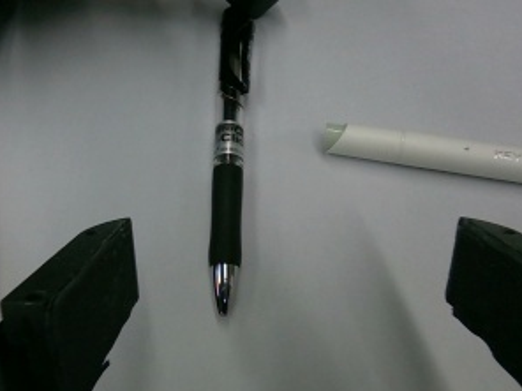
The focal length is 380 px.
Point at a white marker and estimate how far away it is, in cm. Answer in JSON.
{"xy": [485, 159], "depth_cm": 13.9}
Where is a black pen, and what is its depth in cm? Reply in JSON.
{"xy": [226, 196], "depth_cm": 14.3}
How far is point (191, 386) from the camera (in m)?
0.122
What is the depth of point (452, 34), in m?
0.180
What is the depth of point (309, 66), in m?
0.176
